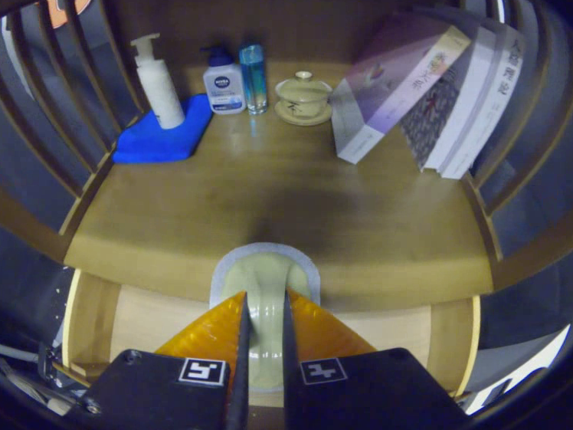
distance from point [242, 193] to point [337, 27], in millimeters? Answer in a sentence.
Point [242, 193] and point [337, 27] are 298mm apart.
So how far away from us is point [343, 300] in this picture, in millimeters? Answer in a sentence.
The z-distance from the camera to point [343, 300] is 208mm.
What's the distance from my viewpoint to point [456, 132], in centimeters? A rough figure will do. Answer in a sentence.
The estimated depth of point [456, 132] from the camera is 22cm.
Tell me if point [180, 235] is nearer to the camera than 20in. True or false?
True.
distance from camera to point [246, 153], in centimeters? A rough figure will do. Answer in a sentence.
The estimated depth of point [246, 153] from the camera is 31cm.
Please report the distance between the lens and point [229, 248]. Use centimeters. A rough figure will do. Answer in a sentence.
Seen from the camera, point [229, 248] lies at a depth of 24cm.
